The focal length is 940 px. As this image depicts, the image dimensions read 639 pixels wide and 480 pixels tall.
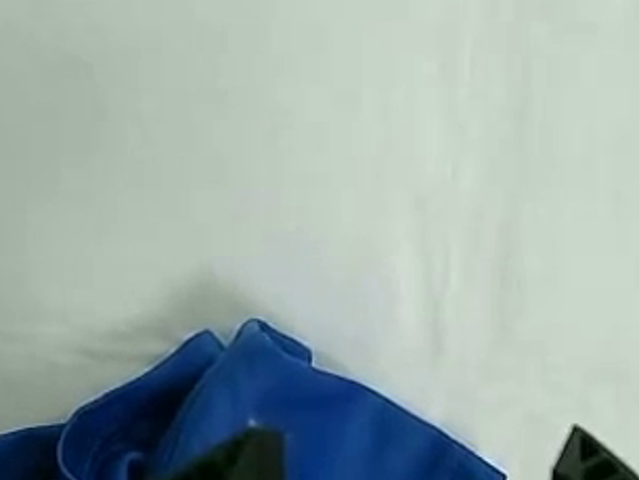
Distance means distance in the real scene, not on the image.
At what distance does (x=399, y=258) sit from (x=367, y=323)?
2.0 cm

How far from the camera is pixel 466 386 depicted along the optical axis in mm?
262

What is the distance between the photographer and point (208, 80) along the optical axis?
27.4cm

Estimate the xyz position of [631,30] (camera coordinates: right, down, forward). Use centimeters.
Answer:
(8.3, -5.5, 25.8)

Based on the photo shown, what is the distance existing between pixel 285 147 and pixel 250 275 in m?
0.038

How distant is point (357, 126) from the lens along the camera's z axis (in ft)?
0.878

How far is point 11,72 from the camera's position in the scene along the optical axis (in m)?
0.283

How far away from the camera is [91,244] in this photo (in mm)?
279

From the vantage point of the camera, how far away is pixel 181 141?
0.275 meters

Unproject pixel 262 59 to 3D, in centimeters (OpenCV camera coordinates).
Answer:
(-1.6, -5.0, 27.2)

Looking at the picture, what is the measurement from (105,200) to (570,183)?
0.132 m

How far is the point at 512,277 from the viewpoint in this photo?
261mm

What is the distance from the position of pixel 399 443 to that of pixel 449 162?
79 millimetres

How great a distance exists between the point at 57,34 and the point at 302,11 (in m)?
0.072

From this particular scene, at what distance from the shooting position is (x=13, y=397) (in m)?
0.281

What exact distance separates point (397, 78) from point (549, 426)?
0.345ft

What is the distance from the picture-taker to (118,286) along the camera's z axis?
0.910 ft

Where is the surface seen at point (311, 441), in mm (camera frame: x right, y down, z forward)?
(-2, 54, 252)
